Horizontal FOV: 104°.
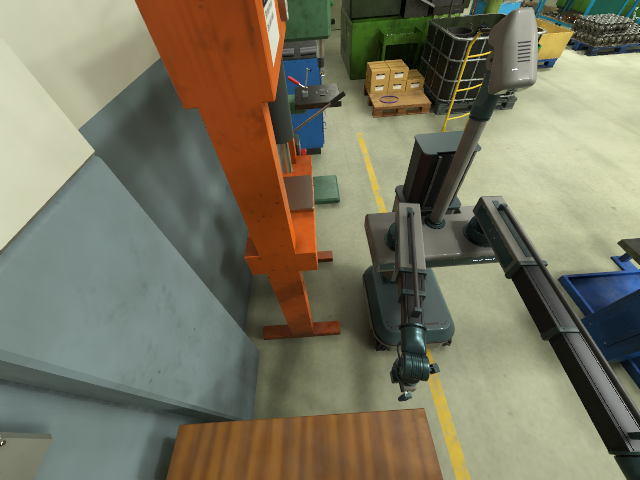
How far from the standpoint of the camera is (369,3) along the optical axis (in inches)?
155.84

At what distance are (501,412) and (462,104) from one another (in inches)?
143.15

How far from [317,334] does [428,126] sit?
312.3cm

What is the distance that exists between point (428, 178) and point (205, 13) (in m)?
0.876

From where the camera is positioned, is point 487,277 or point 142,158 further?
point 487,277

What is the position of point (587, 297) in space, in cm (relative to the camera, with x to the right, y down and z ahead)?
(185.6, 39.9, 174.6)

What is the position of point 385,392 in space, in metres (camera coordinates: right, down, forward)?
(0.384, 0.894, 1.474)

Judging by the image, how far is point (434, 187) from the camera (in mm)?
1055

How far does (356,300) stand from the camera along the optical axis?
1852 millimetres

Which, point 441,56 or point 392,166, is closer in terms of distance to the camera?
point 392,166

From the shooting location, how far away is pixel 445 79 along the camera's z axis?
3.280m

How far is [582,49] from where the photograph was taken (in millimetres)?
4869

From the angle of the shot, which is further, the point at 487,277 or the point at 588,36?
the point at 588,36

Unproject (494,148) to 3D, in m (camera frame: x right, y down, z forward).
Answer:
(2.062, -1.081, 2.973)

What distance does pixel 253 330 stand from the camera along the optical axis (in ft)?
5.754

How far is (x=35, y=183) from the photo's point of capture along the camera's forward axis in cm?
41.9

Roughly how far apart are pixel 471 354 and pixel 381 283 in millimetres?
703

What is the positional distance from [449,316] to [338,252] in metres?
0.958

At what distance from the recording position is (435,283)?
1.616 metres

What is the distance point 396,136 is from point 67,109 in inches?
128.91

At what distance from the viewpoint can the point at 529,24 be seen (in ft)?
1.940

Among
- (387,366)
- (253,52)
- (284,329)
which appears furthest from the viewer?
(284,329)

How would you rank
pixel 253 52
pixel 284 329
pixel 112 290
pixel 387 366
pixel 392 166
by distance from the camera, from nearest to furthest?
pixel 253 52 → pixel 112 290 → pixel 387 366 → pixel 284 329 → pixel 392 166
